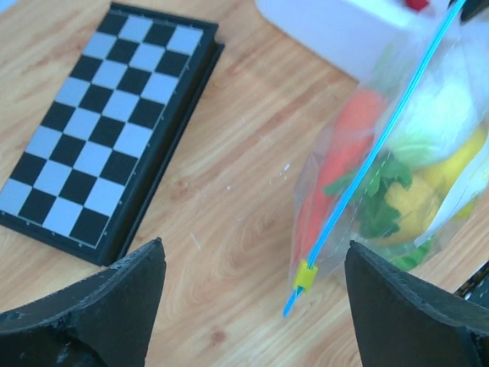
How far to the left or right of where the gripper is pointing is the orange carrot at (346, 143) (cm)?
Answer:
right 6.2 cm
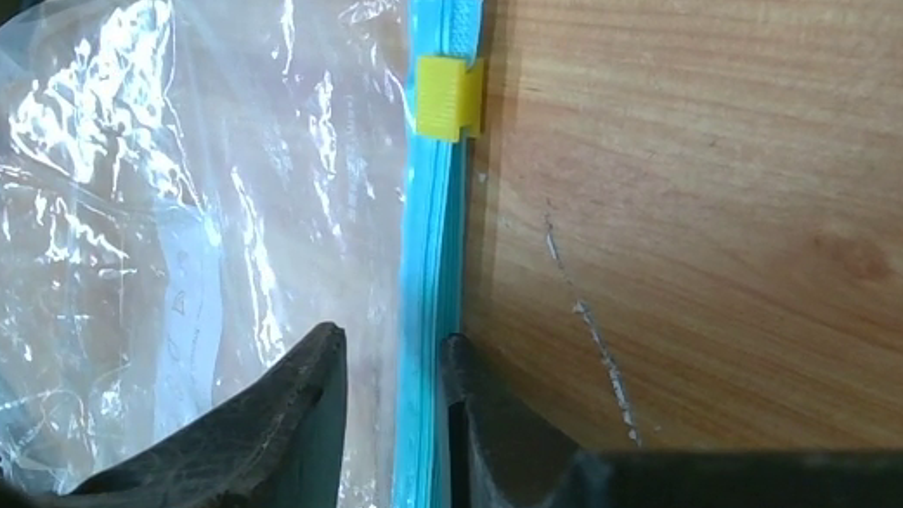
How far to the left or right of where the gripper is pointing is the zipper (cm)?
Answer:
right 0.8 cm
